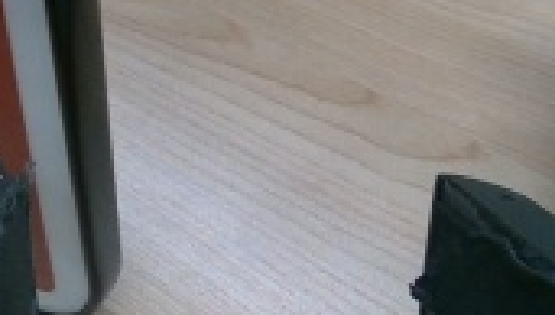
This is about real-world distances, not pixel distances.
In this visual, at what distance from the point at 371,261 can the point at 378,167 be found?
0.029m

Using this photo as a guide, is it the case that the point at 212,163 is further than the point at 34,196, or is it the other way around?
the point at 212,163

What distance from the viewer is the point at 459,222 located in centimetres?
9.6

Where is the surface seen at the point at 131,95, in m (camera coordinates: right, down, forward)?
(-0.047, -0.020, 0.222)

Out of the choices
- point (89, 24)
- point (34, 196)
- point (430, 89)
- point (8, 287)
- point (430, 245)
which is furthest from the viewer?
point (430, 89)

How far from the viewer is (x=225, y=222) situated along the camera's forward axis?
0.656 ft

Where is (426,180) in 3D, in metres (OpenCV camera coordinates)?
(0.041, 0.007, 0.205)

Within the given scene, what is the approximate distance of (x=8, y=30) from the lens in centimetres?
12.5

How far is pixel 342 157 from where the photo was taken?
209 millimetres

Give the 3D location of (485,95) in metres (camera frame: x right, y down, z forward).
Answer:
(0.059, -0.018, 0.217)

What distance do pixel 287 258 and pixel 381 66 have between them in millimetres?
69

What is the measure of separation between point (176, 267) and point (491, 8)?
127mm

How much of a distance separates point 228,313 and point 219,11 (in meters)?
0.103

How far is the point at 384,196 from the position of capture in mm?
203

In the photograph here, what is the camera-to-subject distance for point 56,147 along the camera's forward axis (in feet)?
0.459

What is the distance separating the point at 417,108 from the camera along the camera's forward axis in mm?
216

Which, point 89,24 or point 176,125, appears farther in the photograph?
point 176,125

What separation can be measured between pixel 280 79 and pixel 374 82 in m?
0.028

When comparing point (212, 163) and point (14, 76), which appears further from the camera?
point (212, 163)

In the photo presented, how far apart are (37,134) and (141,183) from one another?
69mm

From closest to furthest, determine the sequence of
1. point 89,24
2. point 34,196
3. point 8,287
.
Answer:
point 8,287, point 89,24, point 34,196

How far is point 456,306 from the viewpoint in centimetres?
9.6

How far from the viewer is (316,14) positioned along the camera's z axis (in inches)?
9.23
